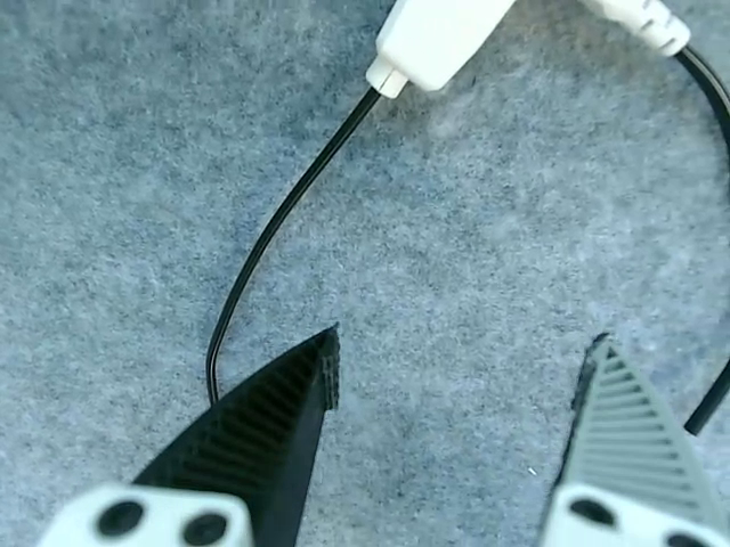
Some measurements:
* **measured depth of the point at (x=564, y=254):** 16.3 cm
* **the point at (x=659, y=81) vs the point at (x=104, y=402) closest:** the point at (x=659, y=81)
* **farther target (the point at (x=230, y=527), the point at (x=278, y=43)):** the point at (x=278, y=43)
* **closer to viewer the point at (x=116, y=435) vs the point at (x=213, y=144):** the point at (x=213, y=144)
